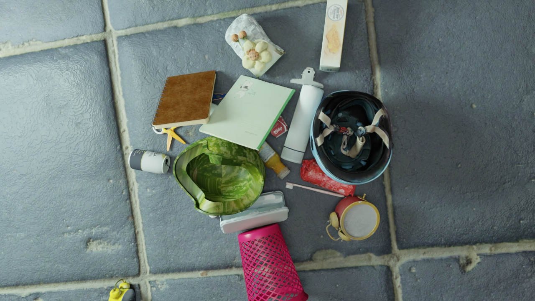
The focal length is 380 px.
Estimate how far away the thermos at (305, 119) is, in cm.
113.5
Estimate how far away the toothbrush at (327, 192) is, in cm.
117.0
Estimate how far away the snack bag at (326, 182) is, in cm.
112.8
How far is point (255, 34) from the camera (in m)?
1.052
